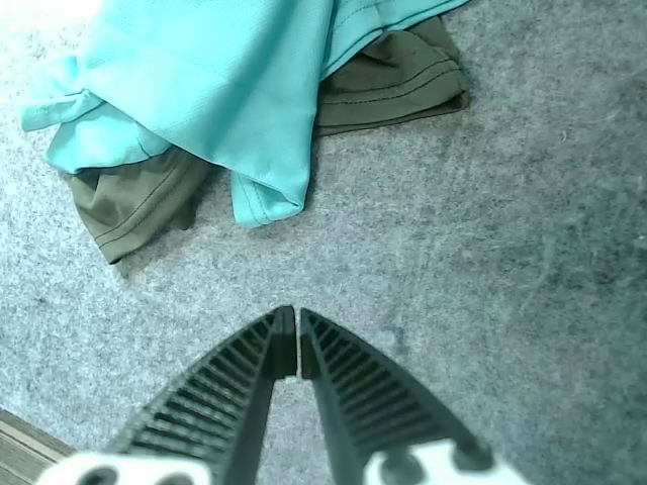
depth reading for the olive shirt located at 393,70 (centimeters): 23.2
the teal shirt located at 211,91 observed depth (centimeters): 22.1
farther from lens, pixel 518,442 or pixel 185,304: pixel 185,304
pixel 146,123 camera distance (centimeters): 22.5
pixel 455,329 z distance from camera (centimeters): 22.9
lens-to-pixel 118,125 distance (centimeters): 24.1
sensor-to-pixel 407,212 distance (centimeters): 23.8
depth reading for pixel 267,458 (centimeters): 25.4
